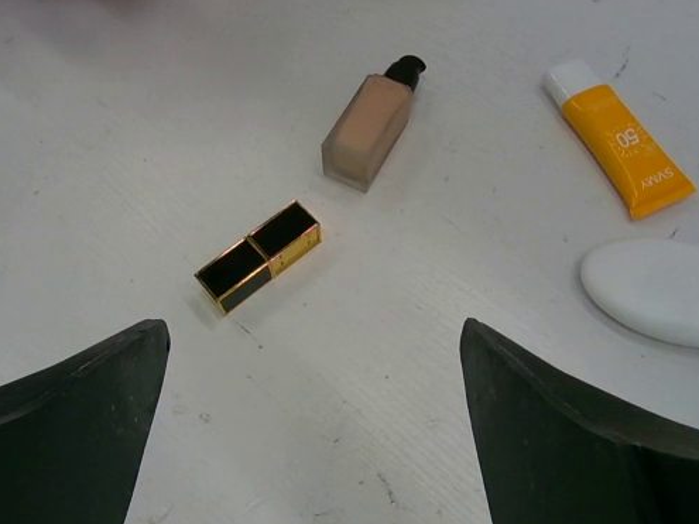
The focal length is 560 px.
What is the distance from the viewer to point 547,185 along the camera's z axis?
35.6 centimetres

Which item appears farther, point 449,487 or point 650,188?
point 650,188

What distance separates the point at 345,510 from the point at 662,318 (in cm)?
19.6

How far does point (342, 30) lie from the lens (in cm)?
41.4

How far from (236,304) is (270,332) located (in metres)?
0.026

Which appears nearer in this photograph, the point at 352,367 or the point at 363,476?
the point at 363,476

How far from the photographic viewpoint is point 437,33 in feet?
1.356

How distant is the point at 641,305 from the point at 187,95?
320mm

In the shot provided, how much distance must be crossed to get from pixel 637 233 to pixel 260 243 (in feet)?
0.751

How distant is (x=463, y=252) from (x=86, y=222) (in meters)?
0.236

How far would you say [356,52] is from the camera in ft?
1.328

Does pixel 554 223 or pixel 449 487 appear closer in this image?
pixel 449 487

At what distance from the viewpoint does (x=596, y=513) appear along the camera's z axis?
2.94 inches

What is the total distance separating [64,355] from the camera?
308 millimetres

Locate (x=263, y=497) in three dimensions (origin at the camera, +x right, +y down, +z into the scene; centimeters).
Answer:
(-4.4, 12.0, 27.7)

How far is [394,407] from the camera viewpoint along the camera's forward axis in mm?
296

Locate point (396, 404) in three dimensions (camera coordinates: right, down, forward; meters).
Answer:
(0.025, 0.077, 0.297)

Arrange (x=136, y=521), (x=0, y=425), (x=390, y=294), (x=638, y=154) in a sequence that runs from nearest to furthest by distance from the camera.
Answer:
(x=0, y=425)
(x=136, y=521)
(x=390, y=294)
(x=638, y=154)

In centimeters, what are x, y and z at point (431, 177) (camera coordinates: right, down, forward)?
(5.3, -5.4, 35.9)

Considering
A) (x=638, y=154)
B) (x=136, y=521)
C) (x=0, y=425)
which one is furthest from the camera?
(x=638, y=154)

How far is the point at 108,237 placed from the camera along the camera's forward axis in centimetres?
34.1

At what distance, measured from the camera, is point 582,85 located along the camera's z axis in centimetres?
36.7

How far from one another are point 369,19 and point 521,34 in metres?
0.113
